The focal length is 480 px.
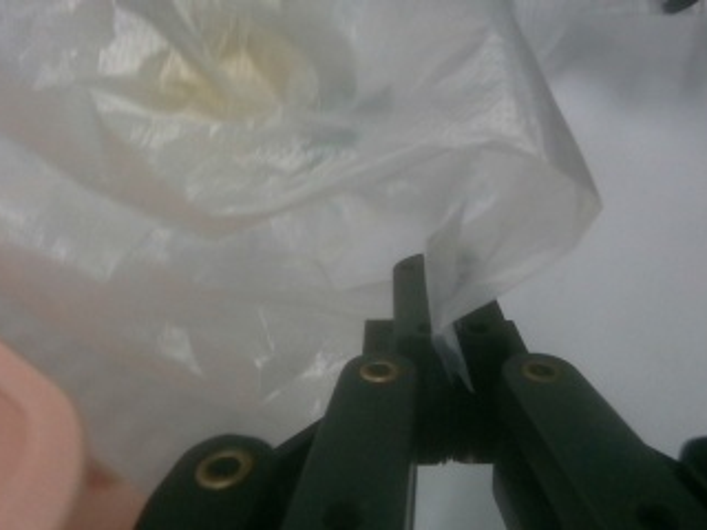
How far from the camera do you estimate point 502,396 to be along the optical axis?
70 millimetres

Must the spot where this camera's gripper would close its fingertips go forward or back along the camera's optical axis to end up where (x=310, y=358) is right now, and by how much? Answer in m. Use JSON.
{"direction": "forward", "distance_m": 0.067}

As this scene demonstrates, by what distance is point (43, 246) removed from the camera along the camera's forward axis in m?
0.212

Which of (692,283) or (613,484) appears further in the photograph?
(692,283)

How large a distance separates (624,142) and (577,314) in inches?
4.49

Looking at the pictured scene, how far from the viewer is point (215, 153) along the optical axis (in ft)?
0.784

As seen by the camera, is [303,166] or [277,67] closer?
[303,166]

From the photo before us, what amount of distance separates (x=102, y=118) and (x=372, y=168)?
0.456 ft

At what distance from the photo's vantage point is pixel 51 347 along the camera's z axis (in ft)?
0.646

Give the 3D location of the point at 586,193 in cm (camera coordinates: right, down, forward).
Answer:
(11.1, -3.4, 22.0)

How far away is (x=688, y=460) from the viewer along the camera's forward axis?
0.056 meters

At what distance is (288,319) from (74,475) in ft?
0.389

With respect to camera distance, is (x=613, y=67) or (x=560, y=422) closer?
(x=560, y=422)

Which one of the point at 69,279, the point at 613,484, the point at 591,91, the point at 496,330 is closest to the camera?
the point at 613,484

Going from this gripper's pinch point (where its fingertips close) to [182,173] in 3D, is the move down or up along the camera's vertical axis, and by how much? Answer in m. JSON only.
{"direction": "up", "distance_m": 0.051}

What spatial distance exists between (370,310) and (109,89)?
0.185m

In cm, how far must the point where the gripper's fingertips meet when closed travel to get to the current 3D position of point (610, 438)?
6.0

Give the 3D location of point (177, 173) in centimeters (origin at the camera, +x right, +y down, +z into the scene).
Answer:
(-8.3, -4.3, 23.3)

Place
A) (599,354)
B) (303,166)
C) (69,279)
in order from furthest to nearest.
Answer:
1. (303,166)
2. (69,279)
3. (599,354)

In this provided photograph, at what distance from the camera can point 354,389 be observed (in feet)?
0.223

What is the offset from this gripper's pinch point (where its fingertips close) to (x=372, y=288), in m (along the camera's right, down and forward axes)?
(-0.010, 0.002, 0.080)

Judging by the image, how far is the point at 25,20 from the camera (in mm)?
261

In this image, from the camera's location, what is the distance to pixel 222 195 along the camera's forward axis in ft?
0.738

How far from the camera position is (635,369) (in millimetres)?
174

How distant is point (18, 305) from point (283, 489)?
19.7cm

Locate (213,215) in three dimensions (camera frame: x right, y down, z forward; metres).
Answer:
(-0.062, -0.022, 0.218)

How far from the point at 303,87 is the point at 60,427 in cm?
22.8
